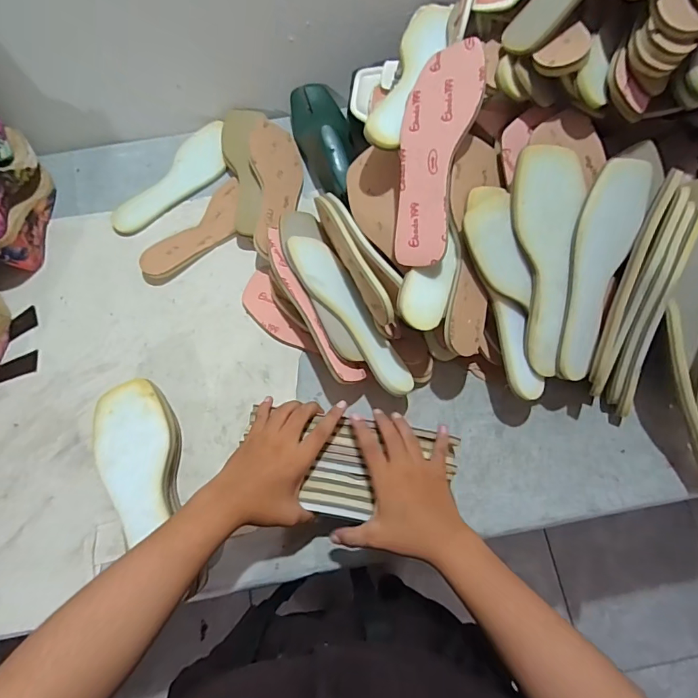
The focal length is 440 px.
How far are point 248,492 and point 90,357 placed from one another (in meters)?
0.343

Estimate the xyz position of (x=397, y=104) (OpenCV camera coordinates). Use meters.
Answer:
(0.054, -0.272, 0.493)

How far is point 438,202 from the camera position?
456 mm

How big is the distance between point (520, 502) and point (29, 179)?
795 mm

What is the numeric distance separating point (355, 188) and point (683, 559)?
126.6 centimetres

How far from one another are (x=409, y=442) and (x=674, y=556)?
1111 mm

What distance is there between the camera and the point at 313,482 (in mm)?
480

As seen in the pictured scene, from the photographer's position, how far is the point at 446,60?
46.6 centimetres

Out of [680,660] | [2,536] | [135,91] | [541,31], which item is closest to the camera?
[541,31]

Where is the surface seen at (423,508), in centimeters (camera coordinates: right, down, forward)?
(7.2, 15.3, 42.7)

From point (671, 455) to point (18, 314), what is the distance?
2.873 feet

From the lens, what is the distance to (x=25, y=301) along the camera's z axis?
2.060ft

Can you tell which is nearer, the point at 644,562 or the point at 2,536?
the point at 2,536

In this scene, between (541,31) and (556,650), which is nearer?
(556,650)

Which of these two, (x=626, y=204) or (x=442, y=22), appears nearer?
(x=626, y=204)

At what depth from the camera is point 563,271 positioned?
480mm

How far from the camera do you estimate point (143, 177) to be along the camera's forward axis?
71.7 centimetres

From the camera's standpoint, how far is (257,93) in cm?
67.9

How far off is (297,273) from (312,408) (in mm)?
175

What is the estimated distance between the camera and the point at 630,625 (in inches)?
45.57

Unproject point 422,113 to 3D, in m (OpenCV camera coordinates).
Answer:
(0.078, -0.250, 0.472)

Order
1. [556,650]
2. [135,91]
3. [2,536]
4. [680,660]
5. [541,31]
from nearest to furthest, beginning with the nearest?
1. [556,650]
2. [541,31]
3. [2,536]
4. [135,91]
5. [680,660]

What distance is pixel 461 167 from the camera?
47.9cm
